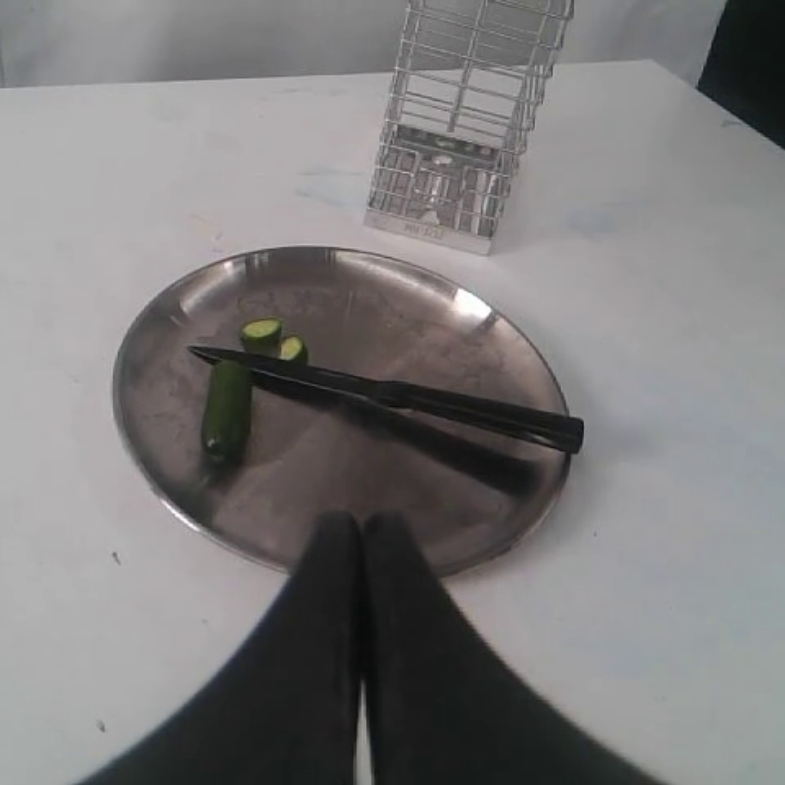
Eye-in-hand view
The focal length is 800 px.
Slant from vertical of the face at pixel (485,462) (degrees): 88°
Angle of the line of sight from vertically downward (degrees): 47°
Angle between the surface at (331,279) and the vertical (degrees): 70°
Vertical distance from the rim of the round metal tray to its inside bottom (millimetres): 14 millimeters
